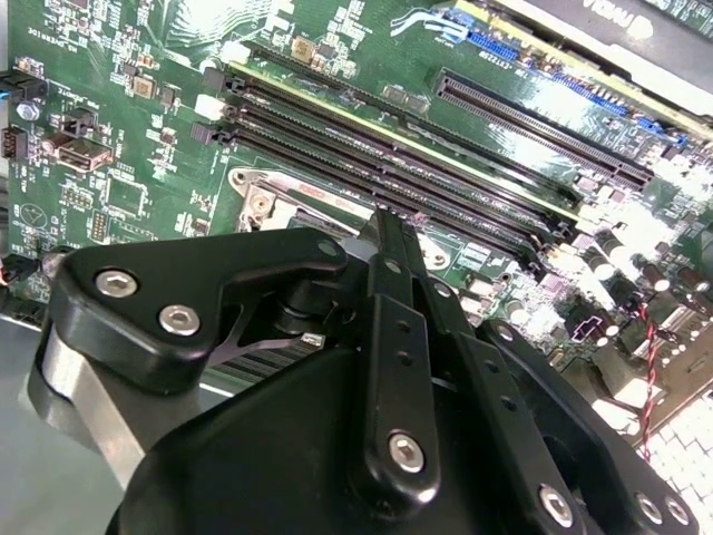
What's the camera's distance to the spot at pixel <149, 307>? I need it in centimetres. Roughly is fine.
7 centimetres
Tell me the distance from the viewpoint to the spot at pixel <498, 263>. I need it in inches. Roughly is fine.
8 inches
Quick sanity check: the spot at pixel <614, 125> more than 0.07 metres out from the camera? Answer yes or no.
Yes
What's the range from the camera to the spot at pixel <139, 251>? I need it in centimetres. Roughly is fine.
8 centimetres
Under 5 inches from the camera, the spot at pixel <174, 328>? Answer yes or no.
Yes
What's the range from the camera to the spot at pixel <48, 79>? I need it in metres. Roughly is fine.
0.17 metres
